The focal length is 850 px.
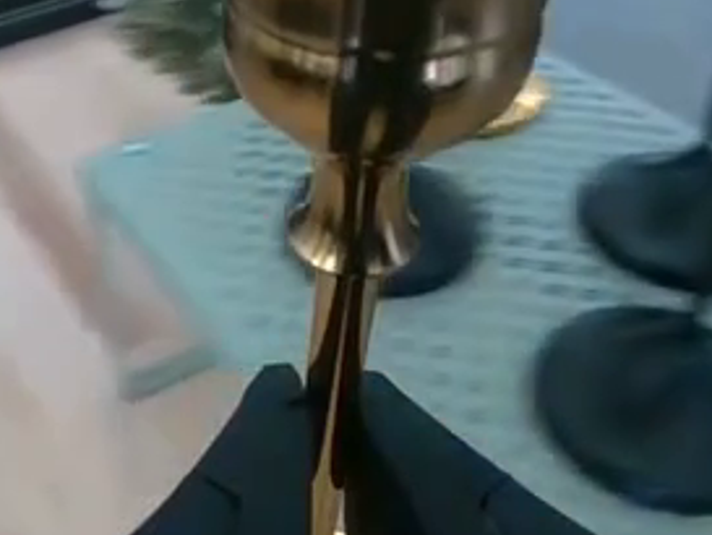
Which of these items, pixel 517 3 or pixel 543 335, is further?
pixel 543 335

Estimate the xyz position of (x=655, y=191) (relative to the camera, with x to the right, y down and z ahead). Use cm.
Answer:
(9.6, -2.5, 29.0)

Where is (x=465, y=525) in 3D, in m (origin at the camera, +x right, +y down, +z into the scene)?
(0.008, 0.020, 0.068)

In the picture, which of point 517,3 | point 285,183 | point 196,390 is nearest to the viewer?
point 517,3

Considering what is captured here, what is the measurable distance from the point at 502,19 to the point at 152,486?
13.08 inches

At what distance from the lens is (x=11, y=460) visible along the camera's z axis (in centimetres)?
37.4

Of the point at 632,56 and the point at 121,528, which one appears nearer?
the point at 121,528

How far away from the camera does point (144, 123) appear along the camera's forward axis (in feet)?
1.942

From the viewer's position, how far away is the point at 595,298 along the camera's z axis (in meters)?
0.280

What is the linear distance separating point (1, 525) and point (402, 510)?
0.331 metres

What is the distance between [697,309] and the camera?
0.901 ft

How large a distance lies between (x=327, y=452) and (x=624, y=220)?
0.225m

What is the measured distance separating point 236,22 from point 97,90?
0.590 m

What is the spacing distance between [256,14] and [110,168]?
25.9cm

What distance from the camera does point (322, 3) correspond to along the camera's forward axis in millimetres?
73

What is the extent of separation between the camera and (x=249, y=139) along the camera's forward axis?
33.9cm

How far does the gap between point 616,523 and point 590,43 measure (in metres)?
2.480

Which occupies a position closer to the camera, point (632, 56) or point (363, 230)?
point (363, 230)

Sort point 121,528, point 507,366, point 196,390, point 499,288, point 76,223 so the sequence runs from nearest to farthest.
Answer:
point 507,366
point 499,288
point 121,528
point 196,390
point 76,223

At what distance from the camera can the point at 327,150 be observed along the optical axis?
0.266 feet

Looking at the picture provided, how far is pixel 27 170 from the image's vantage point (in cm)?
54.6

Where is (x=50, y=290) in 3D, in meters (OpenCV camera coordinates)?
(-0.172, 0.013, 0.460)

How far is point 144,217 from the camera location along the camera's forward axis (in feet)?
0.979
